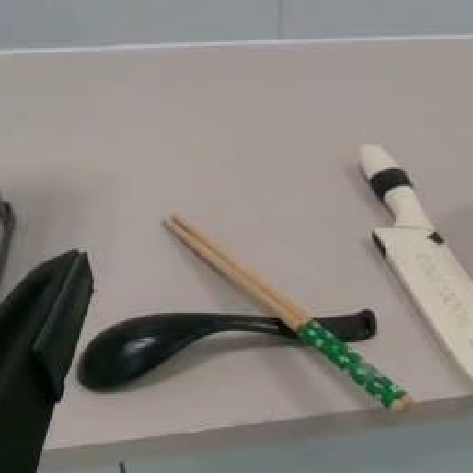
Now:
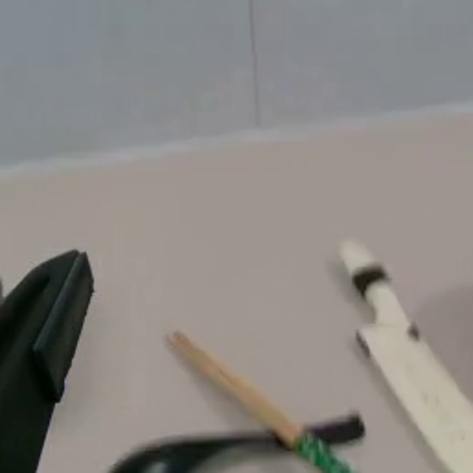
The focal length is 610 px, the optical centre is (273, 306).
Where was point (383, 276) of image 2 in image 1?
[405, 183]
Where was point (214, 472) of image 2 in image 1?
[206, 352]
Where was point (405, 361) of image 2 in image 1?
[425, 264]
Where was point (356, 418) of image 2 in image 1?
[367, 317]
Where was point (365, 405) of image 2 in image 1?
[378, 302]
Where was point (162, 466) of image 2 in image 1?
[148, 343]
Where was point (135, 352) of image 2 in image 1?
[128, 233]
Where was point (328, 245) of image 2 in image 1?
[346, 149]
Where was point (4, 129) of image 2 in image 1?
[4, 6]
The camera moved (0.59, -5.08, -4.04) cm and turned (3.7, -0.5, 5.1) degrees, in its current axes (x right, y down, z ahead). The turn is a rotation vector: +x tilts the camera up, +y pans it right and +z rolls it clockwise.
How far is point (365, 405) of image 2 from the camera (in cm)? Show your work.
Match in image 1: (378, 302)
Lens distortion: small
With the camera's turn undone = (378, 302) rotated by (-3.7, 0.5, -5.1) degrees = (385, 332)
Disparity in y = 332 - 405 = -73 px
Pixels from centre = 332 - 306 = 26 px
Depth = (focal length * move down - pixels from centre * move ahead) / disparity = (610 * (-5.08) - 26 * (-4.04)) / (-73) = (-3098.8 - (-105.04)) / (-73) = -2993.76 / (-73) = 41.0 cm
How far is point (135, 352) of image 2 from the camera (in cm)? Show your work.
Match in image 1: (128, 233)
Lens distortion: small
With the camera's turn undone = (128, 233) rotated by (-3.7, 0.5, -5.1) degrees = (130, 286)
Disparity in y = 286 - 352 = -66 px
Pixels from centre = 286 - 306 = -20 px
Depth = (focal length * move down - pixels from centre * move ahead) / disparity = (610 * (-5.08) - (-20) * (-4.04)) / (-66) = (-3098.8 - 80.8) / (-66) = -3179.6 / (-66) = 48.2 cm
